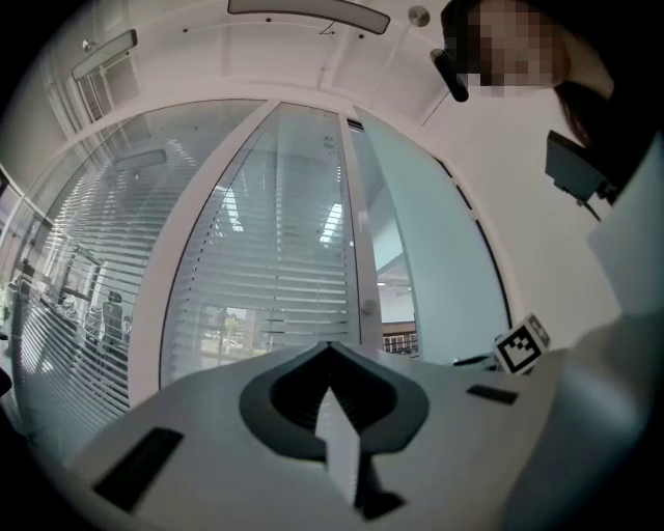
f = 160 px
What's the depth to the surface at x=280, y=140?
0.508 m.
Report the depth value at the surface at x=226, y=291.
0.275 m.
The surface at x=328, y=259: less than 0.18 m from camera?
No.
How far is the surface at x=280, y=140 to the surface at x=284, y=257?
0.519 m.
